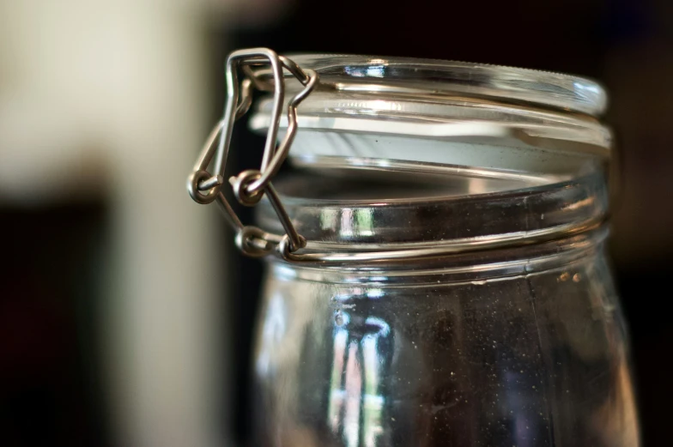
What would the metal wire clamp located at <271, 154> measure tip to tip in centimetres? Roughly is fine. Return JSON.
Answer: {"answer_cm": 5}
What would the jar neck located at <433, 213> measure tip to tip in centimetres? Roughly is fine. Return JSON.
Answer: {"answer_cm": 9}
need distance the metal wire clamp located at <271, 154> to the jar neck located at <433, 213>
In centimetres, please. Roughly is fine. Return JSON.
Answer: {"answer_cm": 5}
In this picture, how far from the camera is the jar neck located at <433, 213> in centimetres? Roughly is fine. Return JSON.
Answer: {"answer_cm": 25}
